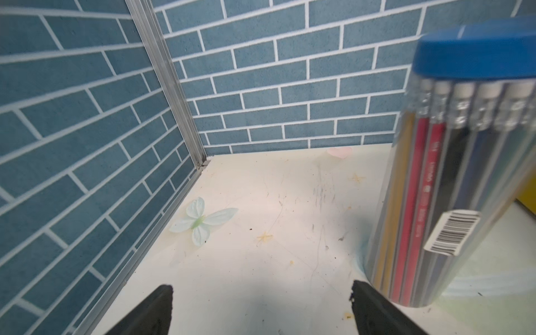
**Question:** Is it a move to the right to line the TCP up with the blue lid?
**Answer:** Yes.

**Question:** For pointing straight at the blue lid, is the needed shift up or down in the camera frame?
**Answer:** Nudge it up.

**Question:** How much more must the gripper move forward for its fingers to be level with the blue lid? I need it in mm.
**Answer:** 27 mm ahead.

